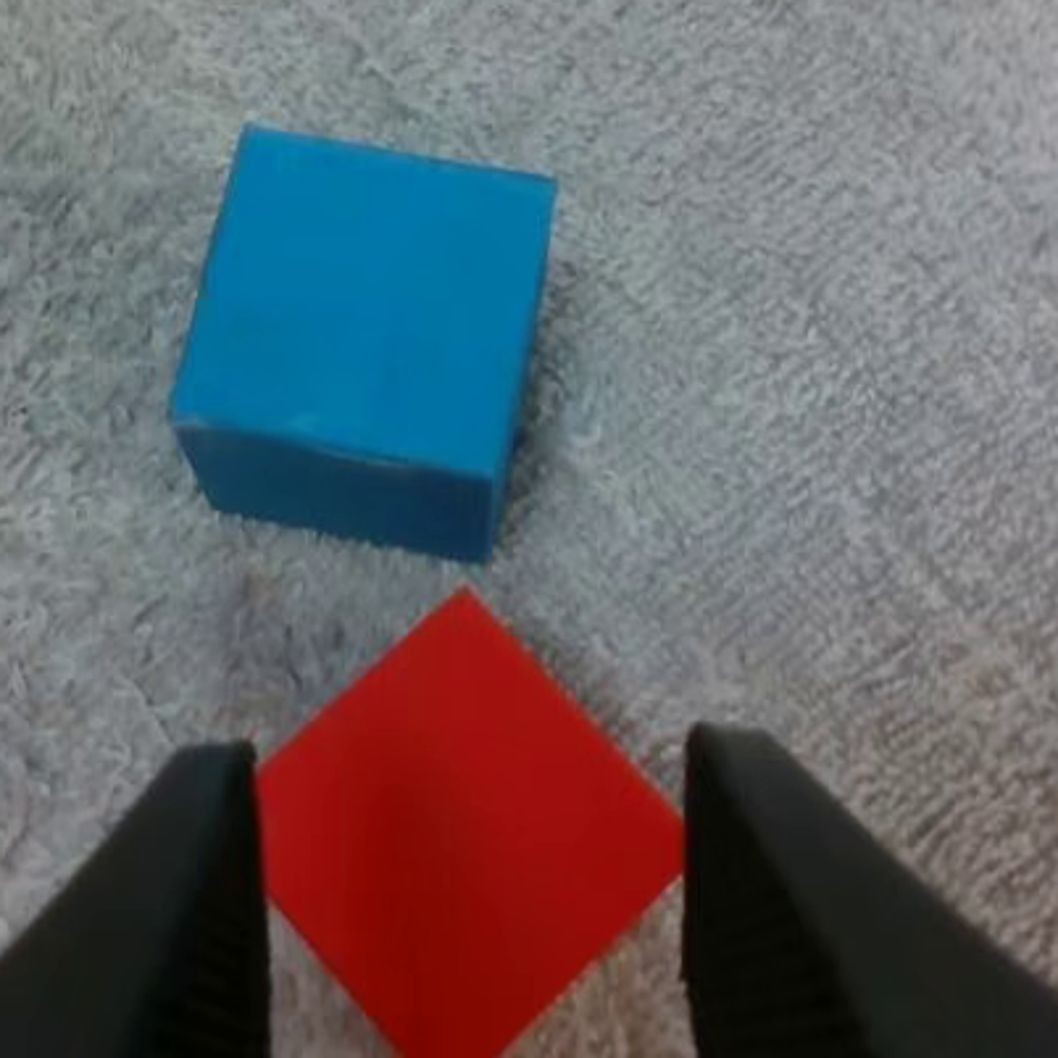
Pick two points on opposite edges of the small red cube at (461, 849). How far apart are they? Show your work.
True size ~ 3.8 cm
Endpoints: (329, 707), (578, 974)
Apparent size = sqrt((578 - 329)**2 + (974 - 707)**2) = 365 px
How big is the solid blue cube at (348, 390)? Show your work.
True size ~ 5.0 cm
Endpoints: (324, 529), (391, 151)
Apparent size = sqrt((391 - 324)**2 + (529 - 151)**2) = 384 px
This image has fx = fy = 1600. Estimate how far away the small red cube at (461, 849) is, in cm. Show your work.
Distance = focal length * true size / apparent size = 1600 * 3.8 / 365 = 16.7 cm
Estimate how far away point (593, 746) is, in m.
0.173
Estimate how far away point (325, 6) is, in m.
0.239
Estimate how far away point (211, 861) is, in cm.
9.7
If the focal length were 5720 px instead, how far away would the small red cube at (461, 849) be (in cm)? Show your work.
Distance = focal length * true size / apparent size = 5720 * 3.8 / 365 = 59.6 cm
